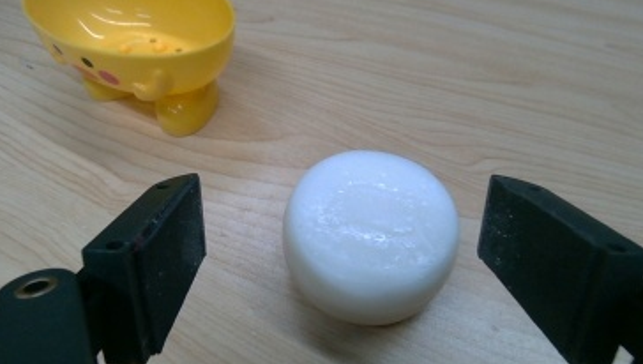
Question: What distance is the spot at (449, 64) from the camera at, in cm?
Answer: Around 24.7 centimeters.

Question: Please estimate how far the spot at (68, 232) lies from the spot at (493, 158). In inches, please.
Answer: Around 8.4 inches.

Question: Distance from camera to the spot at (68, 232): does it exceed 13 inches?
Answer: No.

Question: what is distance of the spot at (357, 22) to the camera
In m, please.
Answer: Around 0.277 meters.

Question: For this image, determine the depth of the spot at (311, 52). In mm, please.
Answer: Around 256 millimeters.

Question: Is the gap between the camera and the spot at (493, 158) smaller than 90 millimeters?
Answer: No.

